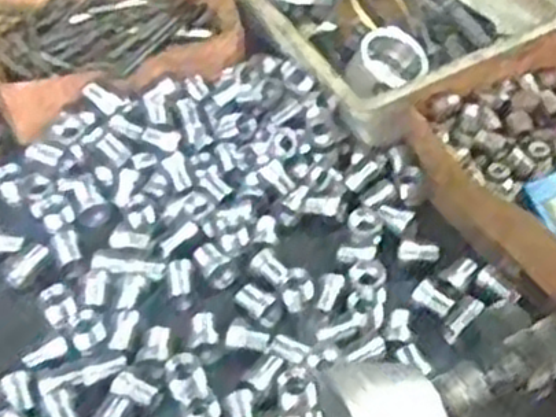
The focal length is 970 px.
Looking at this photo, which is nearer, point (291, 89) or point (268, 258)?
point (268, 258)

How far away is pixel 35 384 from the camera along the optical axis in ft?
1.76

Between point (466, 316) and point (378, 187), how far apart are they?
0.385 ft

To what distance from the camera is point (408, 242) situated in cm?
58.1

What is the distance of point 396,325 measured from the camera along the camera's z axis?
1.757 feet

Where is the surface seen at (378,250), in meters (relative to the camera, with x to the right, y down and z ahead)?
(0.060, 0.025, 0.577)

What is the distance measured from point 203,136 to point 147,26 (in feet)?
0.37

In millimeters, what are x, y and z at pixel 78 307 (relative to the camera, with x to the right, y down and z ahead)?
(-110, 55, 570)

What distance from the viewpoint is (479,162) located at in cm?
60.7

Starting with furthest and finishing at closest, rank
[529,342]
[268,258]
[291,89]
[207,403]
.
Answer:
[291,89], [268,258], [207,403], [529,342]

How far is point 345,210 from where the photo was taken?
1.978 ft

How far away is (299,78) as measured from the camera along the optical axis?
0.67 m

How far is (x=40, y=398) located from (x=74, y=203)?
5.74 inches

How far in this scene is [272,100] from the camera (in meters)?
0.65

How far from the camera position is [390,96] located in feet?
1.99

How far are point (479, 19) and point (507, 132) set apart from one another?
0.12 metres

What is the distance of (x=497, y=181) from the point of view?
607mm

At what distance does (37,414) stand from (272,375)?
4.74 inches

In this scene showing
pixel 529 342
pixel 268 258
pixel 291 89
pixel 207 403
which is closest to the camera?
pixel 529 342

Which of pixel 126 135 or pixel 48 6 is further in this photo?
pixel 48 6

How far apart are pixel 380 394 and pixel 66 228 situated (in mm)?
353

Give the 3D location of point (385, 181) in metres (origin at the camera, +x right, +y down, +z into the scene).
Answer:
(0.068, -0.017, 0.607)

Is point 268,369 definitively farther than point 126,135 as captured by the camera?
No
